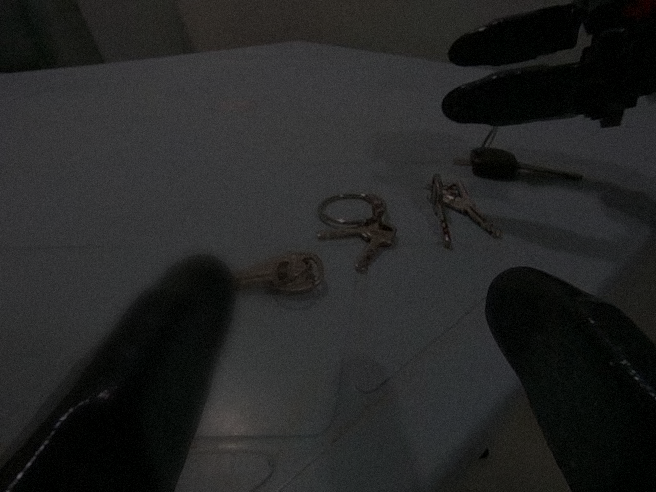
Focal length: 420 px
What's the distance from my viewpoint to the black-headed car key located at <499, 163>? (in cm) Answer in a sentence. The z-distance from the camera to the black-headed car key located at <499, 163> is 30.1 centimetres.
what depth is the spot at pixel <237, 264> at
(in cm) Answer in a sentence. The spot at pixel <237, 264> sits 21.6 centimetres from the camera.
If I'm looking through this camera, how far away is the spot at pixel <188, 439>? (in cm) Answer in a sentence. The camera's distance to the spot at pixel <188, 439> comes out to 7.8 centimetres.
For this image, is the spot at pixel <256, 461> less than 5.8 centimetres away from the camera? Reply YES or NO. NO.
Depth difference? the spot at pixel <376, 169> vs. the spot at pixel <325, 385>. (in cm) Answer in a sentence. With the spot at pixel <325, 385> set to zero depth, the spot at pixel <376, 169> sits at 15.5 centimetres.
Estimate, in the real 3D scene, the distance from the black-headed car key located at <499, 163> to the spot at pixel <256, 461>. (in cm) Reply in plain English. Straight-line distance, the black-headed car key located at <499, 163> to the spot at pixel <256, 461>: 25.7 centimetres.
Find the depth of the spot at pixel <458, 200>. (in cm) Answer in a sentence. The spot at pixel <458, 200> lies at roughly 26.6 centimetres from the camera.
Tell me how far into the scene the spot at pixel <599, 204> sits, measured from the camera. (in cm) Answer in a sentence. The spot at pixel <599, 204> sits 27.2 centimetres from the camera.
